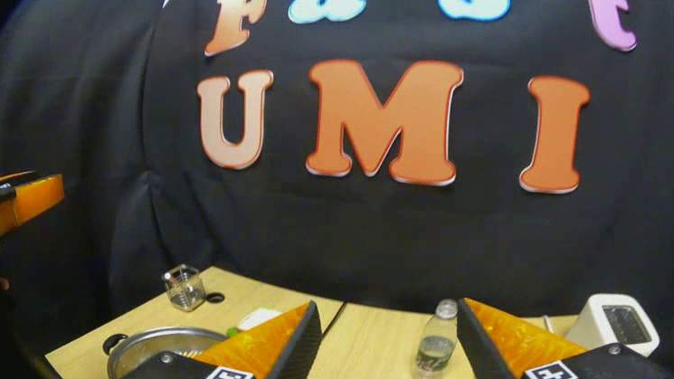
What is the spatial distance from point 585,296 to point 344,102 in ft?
2.471

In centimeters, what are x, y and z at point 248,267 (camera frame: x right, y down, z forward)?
(-25.2, 24.3, 75.5)

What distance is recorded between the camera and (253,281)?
2.293 ft

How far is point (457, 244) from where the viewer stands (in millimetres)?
531

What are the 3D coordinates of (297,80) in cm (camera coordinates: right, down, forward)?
(-9.0, -25.5, 56.5)

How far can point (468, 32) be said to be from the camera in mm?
422

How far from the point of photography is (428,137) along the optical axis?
1.625 feet

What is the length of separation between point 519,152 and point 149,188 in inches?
38.42

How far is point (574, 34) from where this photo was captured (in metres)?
0.340

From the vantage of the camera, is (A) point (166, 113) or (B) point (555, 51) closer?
(B) point (555, 51)

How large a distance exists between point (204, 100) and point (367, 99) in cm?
43.5

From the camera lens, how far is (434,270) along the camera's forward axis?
562 mm

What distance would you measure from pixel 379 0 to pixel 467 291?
72.7 cm

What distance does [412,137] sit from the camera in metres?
0.504

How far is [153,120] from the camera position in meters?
0.695

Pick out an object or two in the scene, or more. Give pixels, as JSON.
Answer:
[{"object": "water bottle", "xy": [434, 342]}, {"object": "pot", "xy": [152, 346]}, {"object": "white appliance", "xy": [613, 324]}, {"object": "wire holder", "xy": [184, 286]}]

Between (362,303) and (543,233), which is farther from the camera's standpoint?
(362,303)

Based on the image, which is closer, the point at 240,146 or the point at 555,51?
the point at 555,51
